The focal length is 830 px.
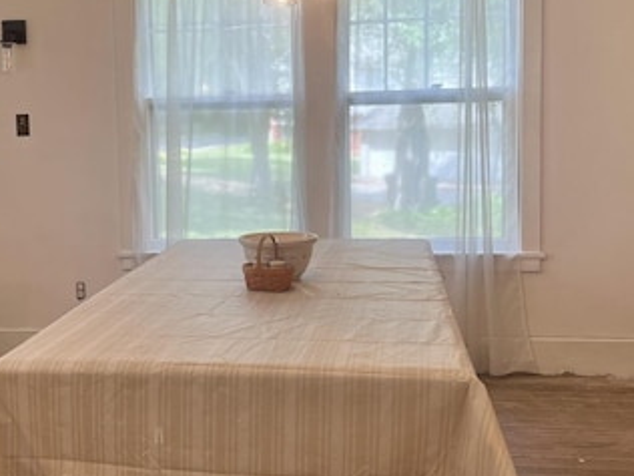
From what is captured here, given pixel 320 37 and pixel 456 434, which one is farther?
pixel 320 37

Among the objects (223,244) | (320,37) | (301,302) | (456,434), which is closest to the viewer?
(456,434)

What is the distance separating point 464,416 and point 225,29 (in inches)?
109

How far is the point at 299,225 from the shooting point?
4.13m

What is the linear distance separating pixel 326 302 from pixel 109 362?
2.41 ft

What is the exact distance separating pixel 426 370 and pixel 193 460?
527mm

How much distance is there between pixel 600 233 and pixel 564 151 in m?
0.43

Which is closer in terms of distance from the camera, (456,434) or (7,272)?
(456,434)

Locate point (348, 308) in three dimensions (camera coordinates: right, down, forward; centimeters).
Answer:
(8, 19, 226)

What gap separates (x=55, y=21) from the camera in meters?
4.07

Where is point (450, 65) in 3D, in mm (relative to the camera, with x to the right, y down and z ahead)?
(629, -827, 4026)

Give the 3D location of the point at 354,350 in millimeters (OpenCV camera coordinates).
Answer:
(78, 246, 1865)

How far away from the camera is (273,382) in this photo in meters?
1.75

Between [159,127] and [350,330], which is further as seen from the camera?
[159,127]

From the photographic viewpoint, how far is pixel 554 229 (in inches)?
163

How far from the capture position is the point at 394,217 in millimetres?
4154

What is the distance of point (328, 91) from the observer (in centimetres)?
404

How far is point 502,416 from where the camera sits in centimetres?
367

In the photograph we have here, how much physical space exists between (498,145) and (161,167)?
1661mm

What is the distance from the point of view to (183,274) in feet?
8.96

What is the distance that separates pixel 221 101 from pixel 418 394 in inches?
104

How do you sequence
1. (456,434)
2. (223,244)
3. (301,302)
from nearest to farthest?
(456,434)
(301,302)
(223,244)

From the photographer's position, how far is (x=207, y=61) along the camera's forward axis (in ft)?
13.3
